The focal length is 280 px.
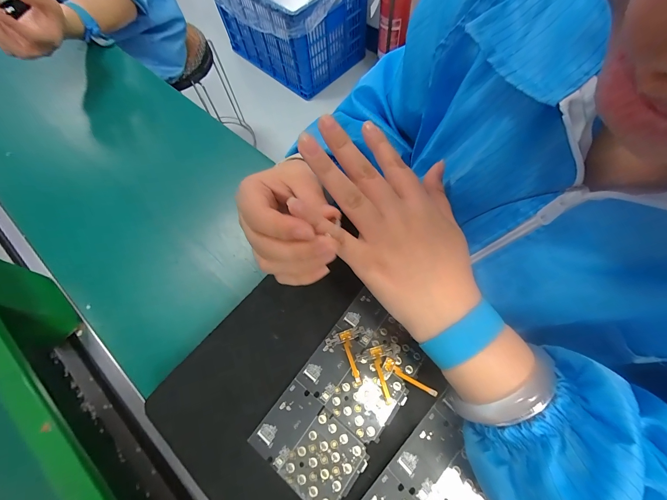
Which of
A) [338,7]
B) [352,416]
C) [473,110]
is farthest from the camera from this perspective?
[338,7]

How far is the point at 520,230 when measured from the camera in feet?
0.691

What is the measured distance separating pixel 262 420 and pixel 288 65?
4.964 feet

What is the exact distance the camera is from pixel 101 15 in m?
0.586

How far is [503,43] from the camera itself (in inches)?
6.59

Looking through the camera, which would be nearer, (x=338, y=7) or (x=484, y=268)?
(x=484, y=268)

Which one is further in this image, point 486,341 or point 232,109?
point 232,109

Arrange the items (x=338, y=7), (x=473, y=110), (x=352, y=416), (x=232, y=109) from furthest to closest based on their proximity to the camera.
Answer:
(x=232, y=109) > (x=338, y=7) > (x=352, y=416) > (x=473, y=110)

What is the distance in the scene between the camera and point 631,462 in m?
0.131

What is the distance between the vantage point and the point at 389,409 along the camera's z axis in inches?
8.87

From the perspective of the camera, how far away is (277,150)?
6.222 ft

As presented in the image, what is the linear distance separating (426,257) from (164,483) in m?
0.311

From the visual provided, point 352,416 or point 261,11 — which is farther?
point 261,11

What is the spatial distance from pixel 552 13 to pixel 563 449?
9.33 inches

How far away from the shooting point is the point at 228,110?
1354 millimetres

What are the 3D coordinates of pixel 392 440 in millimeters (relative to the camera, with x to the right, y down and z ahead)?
(45, 146, 217)

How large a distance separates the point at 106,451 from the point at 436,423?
308 millimetres

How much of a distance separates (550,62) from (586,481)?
0.214m

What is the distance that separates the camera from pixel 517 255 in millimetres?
212

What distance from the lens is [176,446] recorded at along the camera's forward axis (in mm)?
224

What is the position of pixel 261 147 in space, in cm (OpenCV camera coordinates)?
(-47.6, -68.2, 188.3)

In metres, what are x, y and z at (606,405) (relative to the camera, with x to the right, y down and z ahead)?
(0.144, 0.082, 0.150)

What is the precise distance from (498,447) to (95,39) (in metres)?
0.804
